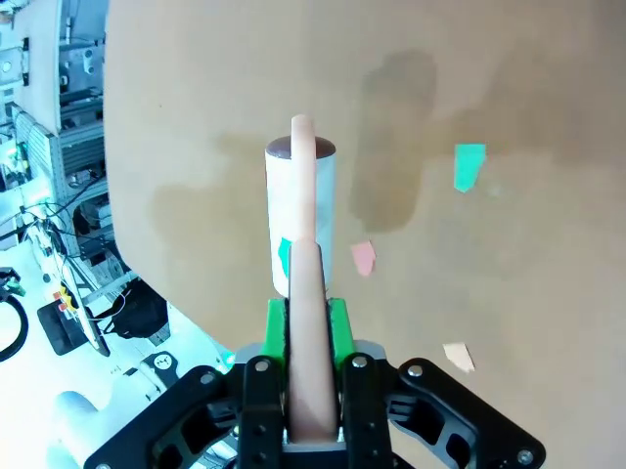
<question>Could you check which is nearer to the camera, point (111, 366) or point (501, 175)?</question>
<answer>Pretty sure it's point (501, 175).</answer>
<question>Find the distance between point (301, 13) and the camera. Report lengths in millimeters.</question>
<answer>Somewhere near 256 mm.</answer>
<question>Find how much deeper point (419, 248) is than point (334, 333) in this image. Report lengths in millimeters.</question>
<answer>About 149 mm further away.</answer>
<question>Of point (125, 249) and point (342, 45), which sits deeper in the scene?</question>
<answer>That would be point (125, 249).</answer>
